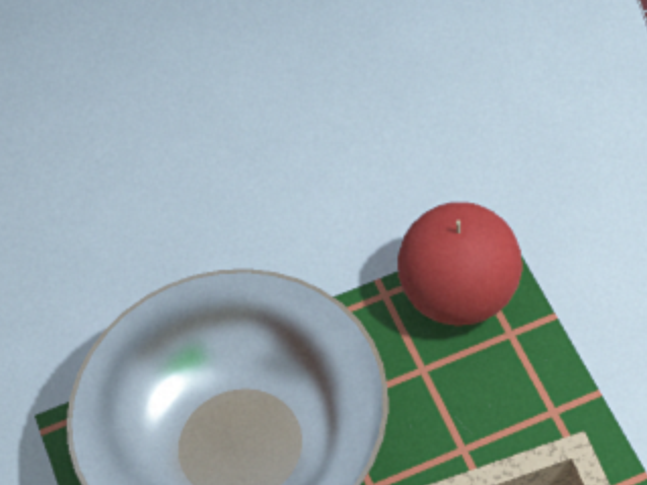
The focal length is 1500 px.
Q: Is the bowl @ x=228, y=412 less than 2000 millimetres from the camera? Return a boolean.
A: True
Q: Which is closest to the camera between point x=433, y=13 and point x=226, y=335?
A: point x=226, y=335
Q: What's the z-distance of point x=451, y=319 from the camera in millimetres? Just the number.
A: 900
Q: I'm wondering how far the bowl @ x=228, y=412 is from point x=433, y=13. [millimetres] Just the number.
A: 343
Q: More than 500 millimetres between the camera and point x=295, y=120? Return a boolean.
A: True
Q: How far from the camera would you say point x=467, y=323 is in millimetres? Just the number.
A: 907
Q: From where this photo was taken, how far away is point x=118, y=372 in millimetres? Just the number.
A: 903
